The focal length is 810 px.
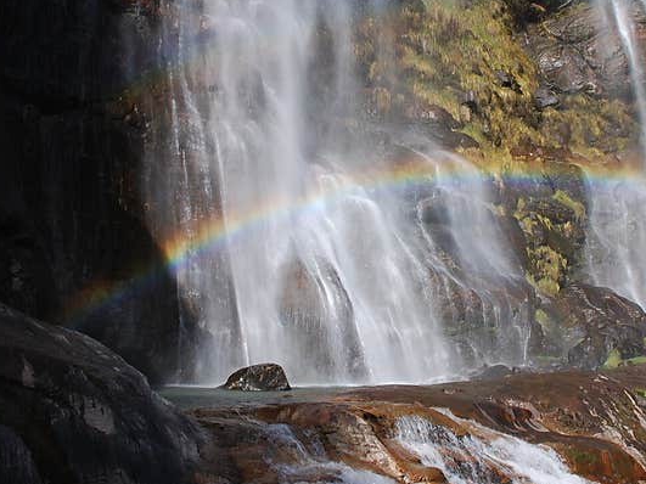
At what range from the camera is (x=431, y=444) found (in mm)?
8222

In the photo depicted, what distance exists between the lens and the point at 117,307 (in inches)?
559

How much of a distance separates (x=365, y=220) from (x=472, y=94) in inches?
313

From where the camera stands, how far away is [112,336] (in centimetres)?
1400

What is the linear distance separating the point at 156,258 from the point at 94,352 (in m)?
8.46

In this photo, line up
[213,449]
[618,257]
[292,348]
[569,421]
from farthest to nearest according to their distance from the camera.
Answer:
[618,257] > [292,348] > [569,421] > [213,449]

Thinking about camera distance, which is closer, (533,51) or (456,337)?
(456,337)

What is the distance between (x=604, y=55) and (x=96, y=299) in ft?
67.4

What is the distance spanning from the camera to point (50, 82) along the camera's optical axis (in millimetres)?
14712

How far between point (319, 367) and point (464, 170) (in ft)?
27.2

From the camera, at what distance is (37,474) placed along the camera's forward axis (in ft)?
15.9

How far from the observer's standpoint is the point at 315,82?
2140 centimetres

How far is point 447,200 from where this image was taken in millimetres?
20522

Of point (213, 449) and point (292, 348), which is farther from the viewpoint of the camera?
point (292, 348)

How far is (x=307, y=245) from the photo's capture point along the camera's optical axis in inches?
687

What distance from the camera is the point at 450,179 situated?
21009 millimetres

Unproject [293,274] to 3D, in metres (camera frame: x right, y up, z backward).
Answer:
(-0.58, -0.66, -16.58)

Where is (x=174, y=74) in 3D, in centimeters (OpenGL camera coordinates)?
(-304, 345, -1718)

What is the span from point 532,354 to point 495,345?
966mm

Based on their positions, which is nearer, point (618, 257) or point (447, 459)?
point (447, 459)

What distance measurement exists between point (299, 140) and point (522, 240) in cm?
645

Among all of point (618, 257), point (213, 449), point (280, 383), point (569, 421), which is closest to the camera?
point (213, 449)

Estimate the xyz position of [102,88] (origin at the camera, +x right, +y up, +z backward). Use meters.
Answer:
(-4.08, 2.86, -15.60)
